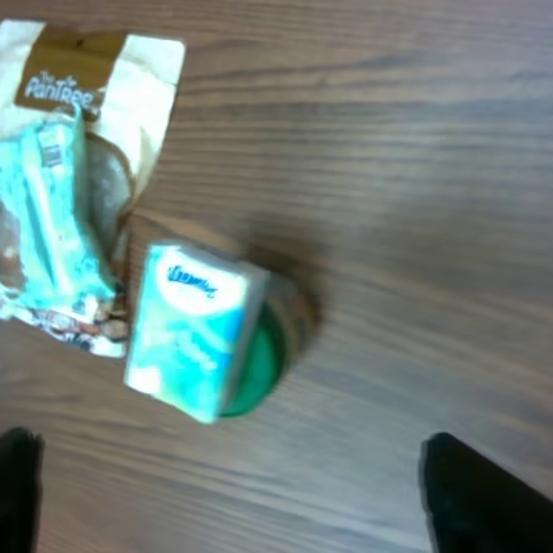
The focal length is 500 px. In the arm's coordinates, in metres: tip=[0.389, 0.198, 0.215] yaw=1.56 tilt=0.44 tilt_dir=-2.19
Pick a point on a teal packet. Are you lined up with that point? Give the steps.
Teal packet: at (223, 317)
Where the gripper would land: (380, 271)
Gap right in the image ≈ -0.054 m
Gap up in the image ≈ -0.007 m
Image right, in the arm's axes = (cos(yaw), sin(yaw)) = (cos(1.56), sin(1.56)) = (0.011, 1.000)
Image up, in the arm's axes = (-sin(yaw), cos(yaw)) = (-1.000, 0.011)
Move = gap right × image right + gap up × image up = -0.054 × (0.011, 1.000) + (-0.007) × (-1.000, 0.011) = (0.006, -0.054) m
New position = tip + move = (0.389, 0.198) + (0.006, -0.054) = (0.395, 0.144) m
Length of the move = √(0.006² + (-0.054)²) = 0.054 m
Lined up (within 0.02 m)? 0.054 ≥ 0.02, so no
